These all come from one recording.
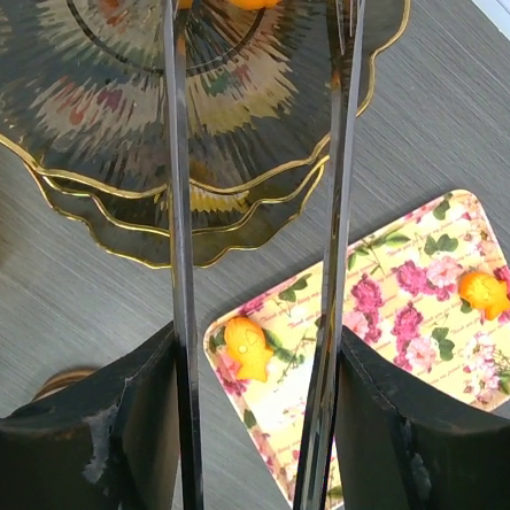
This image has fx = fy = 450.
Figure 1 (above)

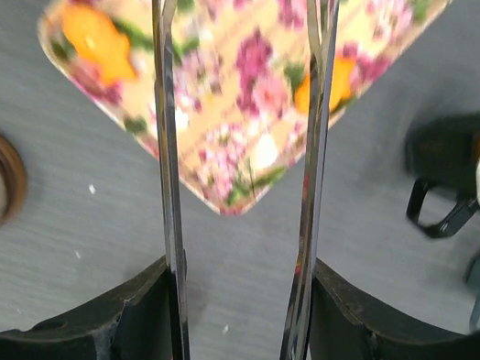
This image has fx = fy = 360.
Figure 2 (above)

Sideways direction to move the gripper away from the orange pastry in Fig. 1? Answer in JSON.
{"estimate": "left"}
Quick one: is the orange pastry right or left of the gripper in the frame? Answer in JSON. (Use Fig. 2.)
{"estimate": "left"}
